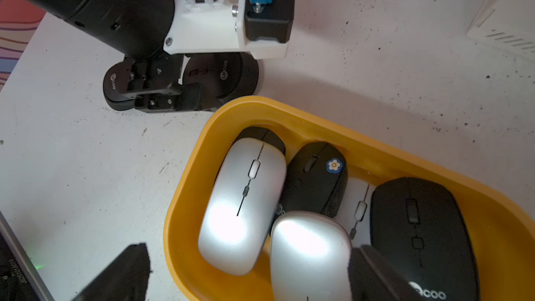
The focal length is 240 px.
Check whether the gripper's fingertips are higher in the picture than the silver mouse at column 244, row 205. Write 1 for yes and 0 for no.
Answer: 0
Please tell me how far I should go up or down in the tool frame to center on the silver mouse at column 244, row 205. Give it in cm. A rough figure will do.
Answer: down by 6cm
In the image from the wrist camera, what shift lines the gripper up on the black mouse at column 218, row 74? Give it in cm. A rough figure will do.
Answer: left by 4cm, then up by 1cm
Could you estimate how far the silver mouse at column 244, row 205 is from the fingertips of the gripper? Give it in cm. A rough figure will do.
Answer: 11cm
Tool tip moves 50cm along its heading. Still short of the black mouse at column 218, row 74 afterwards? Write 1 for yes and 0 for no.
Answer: 0
